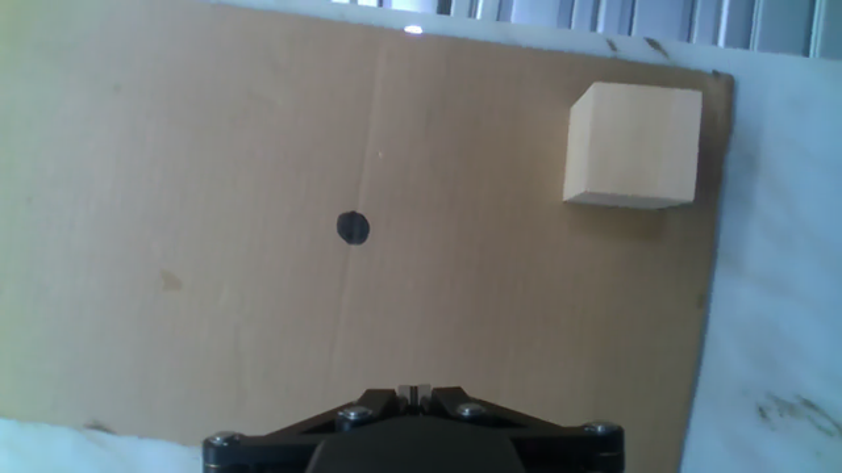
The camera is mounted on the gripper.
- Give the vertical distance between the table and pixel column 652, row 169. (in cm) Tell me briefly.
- Its height is 6.3 cm.
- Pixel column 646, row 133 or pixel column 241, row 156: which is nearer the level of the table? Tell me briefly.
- Pixel column 241, row 156 is lower.
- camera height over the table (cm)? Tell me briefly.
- It's 38.3 cm up.
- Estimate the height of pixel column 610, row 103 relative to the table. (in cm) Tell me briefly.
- It's 6.2 cm up.
